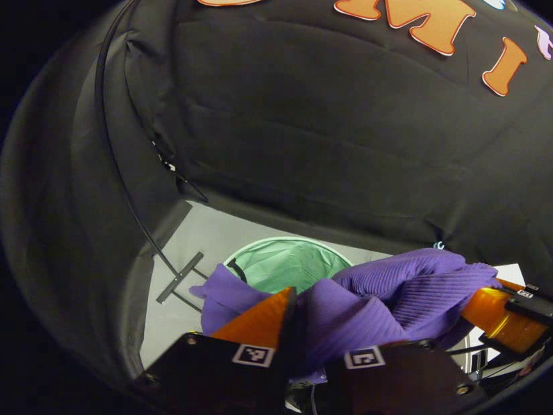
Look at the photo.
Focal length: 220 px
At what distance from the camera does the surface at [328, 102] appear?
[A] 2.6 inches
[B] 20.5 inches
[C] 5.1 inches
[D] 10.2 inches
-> B
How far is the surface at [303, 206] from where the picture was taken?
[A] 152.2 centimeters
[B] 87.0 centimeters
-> B
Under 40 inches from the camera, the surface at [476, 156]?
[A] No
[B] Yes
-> B
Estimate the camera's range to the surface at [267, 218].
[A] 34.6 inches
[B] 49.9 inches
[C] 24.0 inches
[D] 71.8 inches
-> A
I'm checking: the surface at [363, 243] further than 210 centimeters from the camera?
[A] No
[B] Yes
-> A
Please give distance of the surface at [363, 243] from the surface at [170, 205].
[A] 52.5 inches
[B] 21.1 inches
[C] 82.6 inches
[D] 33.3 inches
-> D
